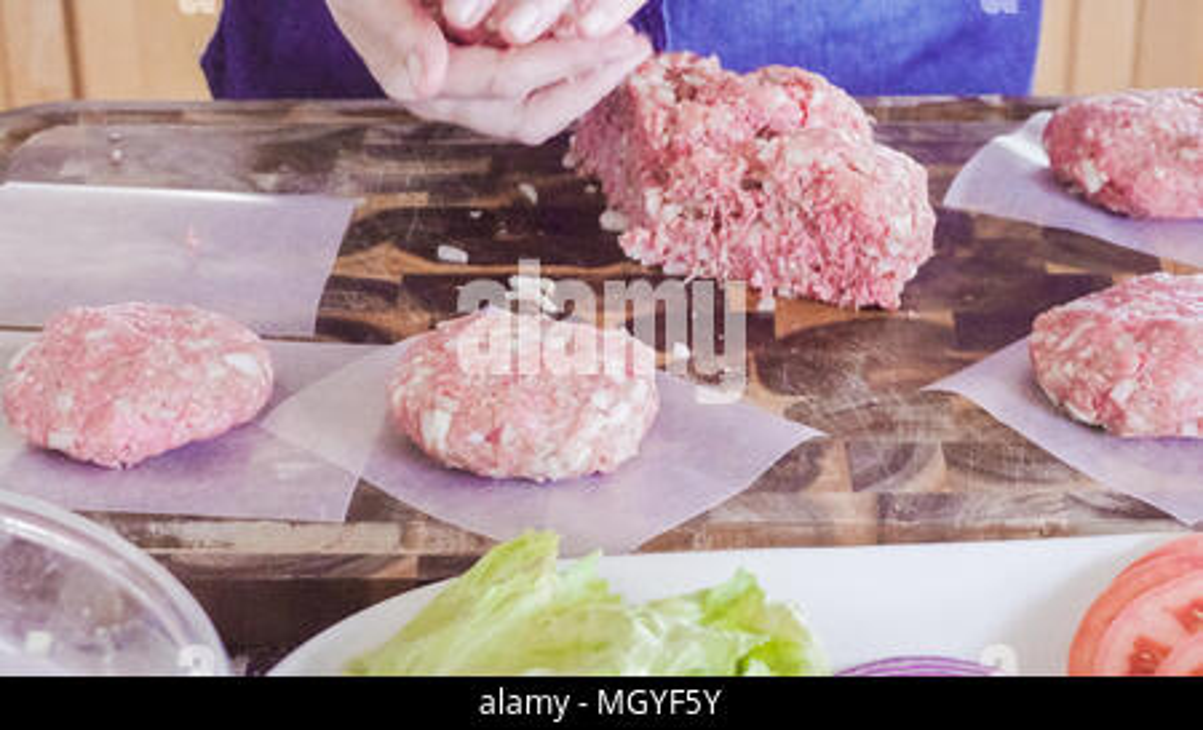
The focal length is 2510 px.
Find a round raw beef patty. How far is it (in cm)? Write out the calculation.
Pixel: (525, 397)
Opposite edges: (388, 391), (658, 399)
Apparent span = sqrt((658 - 388)^2 + (399 - 391)^2) = 270 px
Actual span ≈ 10.1 cm
Depth = focal length * actual span / apparent span = 2510 * 10.1 / 270 = 93.9 cm
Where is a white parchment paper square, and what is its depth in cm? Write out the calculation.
Pixel: (570, 506)
Opposite edges: (265, 426), (811, 437)
Apparent span = sqrt((811 - 265)^2 + (437 - 426)^2) = 546 px
Actual span ≈ 20.4 cm
Depth = focal length * actual span / apparent span = 2510 * 20.4 / 546 = 93.8 cm
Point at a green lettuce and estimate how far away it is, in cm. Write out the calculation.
Pixel: (589, 624)
Opposite edges: (354, 661), (808, 635)
Apparent span = sqrt((808 - 354)^2 + (661 - 635)^2) = 455 px
Actual span ≈ 14.2 cm
Depth = focal length * actual span / apparent span = 2510 * 14.2 / 455 = 78.3 cm
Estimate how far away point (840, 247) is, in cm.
104.6
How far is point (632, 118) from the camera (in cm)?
110.8
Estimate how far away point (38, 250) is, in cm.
108.1
